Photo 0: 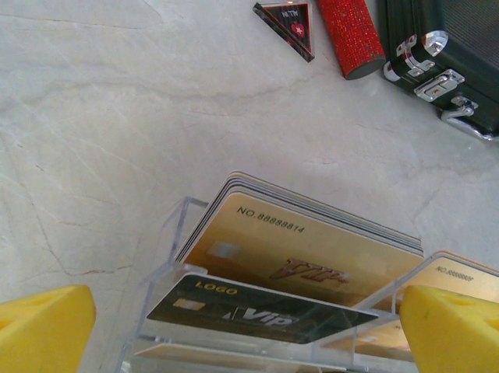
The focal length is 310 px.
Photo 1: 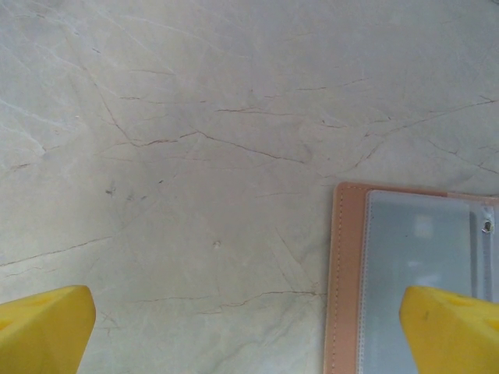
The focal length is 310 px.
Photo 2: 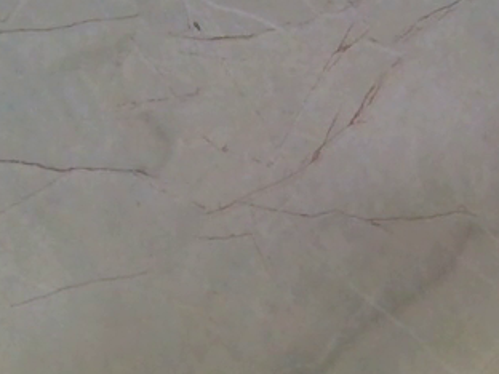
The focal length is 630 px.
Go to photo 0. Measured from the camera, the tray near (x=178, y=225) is 0.196 metres away.
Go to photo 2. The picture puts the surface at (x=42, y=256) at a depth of 0.110 metres.
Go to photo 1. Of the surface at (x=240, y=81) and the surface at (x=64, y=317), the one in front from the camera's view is the surface at (x=64, y=317).
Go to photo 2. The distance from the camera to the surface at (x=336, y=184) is 0.102 metres.
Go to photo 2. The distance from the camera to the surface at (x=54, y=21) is 0.111 metres.
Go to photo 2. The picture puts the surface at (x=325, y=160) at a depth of 0.102 metres.
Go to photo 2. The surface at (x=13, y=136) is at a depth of 0.112 metres.
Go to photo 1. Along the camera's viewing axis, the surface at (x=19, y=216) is 0.157 metres out.
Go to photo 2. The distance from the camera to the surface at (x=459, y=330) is 0.097 metres.
